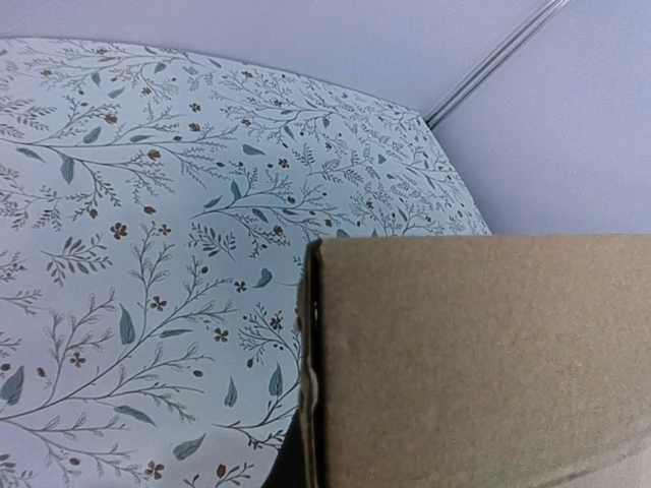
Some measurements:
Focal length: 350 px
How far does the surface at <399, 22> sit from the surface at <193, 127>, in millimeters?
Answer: 441 millimeters
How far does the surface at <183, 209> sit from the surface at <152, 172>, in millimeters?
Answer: 57 millimeters
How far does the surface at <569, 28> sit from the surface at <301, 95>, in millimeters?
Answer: 648 millimeters
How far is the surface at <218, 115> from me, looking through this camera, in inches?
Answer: 17.1 inches
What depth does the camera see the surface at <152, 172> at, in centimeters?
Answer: 33.4 centimeters
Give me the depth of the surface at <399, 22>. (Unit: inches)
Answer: 22.1 inches
